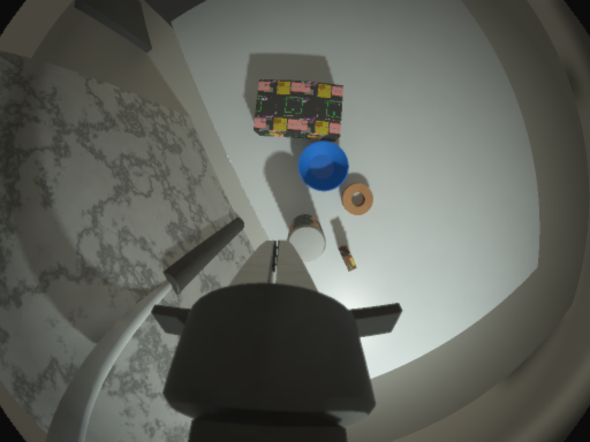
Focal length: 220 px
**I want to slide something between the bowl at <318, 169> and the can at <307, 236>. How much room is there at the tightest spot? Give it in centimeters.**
6 centimetres

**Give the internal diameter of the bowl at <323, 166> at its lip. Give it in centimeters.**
10 centimetres

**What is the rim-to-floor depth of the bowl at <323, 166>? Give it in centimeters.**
4 centimetres

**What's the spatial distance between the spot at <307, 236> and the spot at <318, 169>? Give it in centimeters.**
16 centimetres

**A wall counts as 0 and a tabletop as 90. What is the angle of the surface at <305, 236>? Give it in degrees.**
90 degrees

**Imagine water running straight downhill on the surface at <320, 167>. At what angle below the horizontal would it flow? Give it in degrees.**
0 degrees

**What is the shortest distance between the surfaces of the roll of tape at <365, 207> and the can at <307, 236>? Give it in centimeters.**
7 centimetres

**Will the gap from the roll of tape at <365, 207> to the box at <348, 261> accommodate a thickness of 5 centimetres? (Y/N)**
Y

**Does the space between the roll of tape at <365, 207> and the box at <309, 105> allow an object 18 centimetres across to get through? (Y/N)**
N

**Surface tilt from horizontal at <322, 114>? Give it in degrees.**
0 degrees

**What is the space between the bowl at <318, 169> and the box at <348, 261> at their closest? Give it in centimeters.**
14 centimetres

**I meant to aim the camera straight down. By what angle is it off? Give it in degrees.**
12 degrees

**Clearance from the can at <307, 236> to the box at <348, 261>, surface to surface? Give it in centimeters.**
5 centimetres

